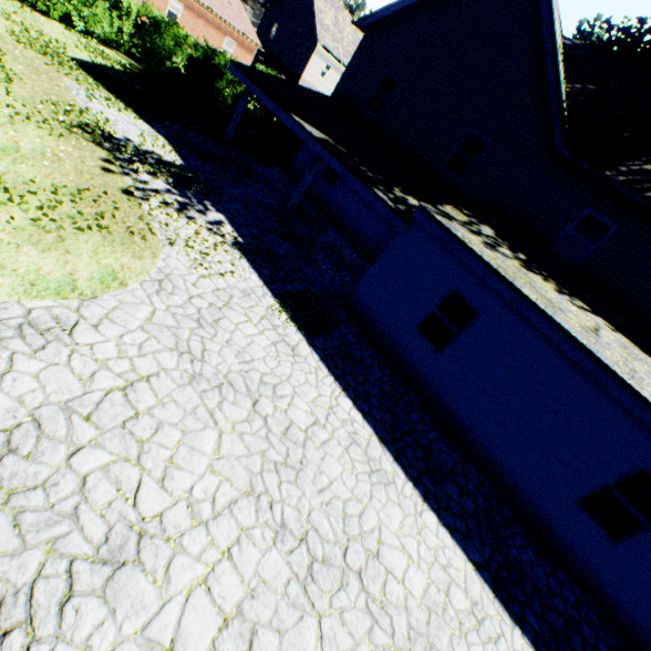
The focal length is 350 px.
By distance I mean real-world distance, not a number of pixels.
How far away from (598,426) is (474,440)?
250cm

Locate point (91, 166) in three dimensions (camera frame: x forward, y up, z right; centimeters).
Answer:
(817, 365, -538)

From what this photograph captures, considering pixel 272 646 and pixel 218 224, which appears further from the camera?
pixel 218 224

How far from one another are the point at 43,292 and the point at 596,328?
10.6m

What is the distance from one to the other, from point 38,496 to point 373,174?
34.8 ft

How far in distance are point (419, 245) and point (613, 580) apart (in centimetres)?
818

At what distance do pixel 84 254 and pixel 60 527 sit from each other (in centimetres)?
444

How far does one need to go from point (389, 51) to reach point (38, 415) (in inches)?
695

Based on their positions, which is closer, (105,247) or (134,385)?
(134,385)

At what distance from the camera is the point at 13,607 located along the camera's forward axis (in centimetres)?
283

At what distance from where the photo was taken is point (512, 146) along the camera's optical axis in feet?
40.0

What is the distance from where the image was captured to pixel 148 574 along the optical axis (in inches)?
136

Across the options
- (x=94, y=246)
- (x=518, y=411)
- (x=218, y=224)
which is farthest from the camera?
(x=218, y=224)

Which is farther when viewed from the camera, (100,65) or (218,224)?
(100,65)

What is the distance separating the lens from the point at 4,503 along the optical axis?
10.6 ft

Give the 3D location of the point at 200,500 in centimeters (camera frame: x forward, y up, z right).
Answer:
(421, -208, -148)

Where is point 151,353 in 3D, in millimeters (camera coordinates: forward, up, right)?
(5337, -425, -2619)

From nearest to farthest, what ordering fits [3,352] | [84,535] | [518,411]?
[84,535], [3,352], [518,411]

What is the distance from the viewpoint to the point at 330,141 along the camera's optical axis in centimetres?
1137

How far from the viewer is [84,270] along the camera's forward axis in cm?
579

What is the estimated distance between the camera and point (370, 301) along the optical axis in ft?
33.4

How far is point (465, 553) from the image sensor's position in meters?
6.02

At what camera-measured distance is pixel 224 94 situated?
20900mm
